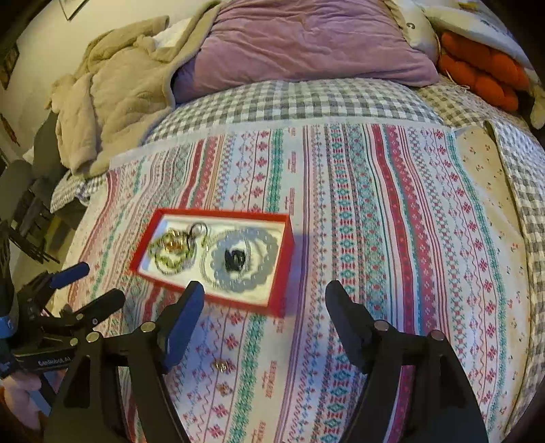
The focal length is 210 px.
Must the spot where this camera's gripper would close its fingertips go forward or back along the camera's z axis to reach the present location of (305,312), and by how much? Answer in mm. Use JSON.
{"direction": "forward", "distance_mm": 74}

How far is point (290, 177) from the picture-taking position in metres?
0.295

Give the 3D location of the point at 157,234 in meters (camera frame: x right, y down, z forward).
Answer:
(-0.145, 0.005, 0.252)

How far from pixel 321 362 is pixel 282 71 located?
0.621 metres

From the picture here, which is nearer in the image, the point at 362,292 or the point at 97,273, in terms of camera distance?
the point at 362,292

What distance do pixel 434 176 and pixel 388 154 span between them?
3.25 inches

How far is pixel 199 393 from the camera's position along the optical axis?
0.567ft

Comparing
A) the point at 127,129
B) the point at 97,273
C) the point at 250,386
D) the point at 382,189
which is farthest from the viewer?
the point at 127,129

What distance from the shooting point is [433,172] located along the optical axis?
239 mm

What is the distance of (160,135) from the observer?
0.431 meters

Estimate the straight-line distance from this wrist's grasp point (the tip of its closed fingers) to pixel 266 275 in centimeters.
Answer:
6.6

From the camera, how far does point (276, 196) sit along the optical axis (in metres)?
0.284

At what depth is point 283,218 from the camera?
0.696ft

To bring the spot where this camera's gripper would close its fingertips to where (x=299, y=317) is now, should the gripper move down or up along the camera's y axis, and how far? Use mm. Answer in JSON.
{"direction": "down", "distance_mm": 52}

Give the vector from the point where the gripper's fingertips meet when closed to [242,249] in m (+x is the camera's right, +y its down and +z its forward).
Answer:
(-0.027, -0.017, 0.085)

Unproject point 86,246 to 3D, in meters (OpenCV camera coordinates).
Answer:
(-0.441, 0.038, 0.370)

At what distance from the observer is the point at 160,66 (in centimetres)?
48.0

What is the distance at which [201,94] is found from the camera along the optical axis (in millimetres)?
513

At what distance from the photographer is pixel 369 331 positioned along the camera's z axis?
2.73 inches

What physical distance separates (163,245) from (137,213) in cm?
16.8

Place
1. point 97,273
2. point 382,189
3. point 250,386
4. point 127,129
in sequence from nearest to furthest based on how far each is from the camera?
1. point 250,386
2. point 382,189
3. point 97,273
4. point 127,129

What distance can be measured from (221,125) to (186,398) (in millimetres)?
446

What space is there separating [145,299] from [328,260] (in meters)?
0.249

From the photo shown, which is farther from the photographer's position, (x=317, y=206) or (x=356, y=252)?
(x=317, y=206)

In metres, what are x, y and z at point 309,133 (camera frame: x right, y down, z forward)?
(0.069, -0.155, 0.308)

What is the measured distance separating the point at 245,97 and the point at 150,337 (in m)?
0.488

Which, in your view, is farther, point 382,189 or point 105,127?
point 105,127
